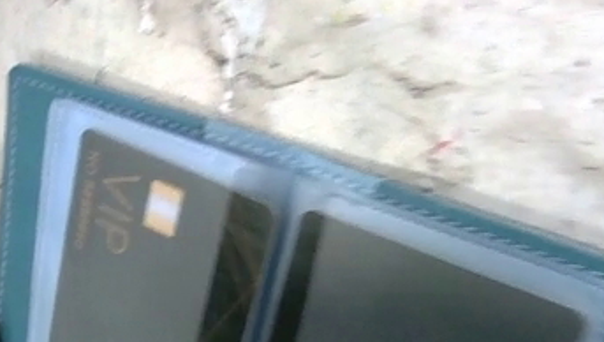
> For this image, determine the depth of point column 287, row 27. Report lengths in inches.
Close to 6.4 inches.
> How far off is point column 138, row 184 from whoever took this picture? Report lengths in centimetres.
16.8 centimetres or so.
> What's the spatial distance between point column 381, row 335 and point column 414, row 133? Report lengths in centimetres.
They're about 3.9 centimetres apart.
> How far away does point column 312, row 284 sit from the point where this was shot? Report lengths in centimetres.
15.4 centimetres or so.
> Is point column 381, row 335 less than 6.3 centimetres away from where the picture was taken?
No
